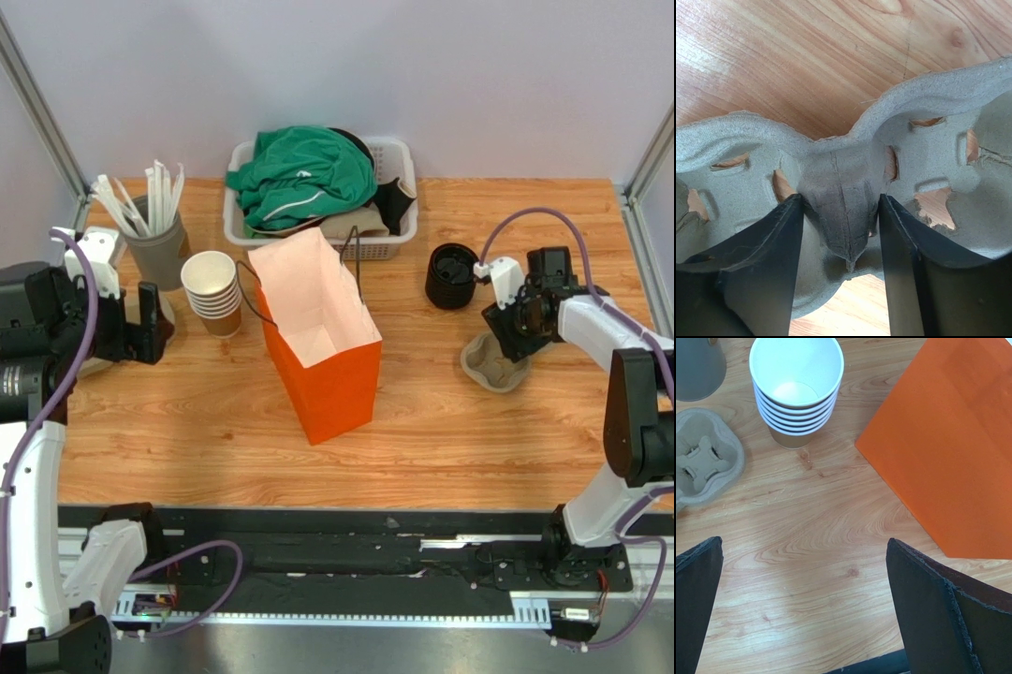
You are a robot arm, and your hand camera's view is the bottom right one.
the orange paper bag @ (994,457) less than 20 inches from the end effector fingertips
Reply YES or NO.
YES
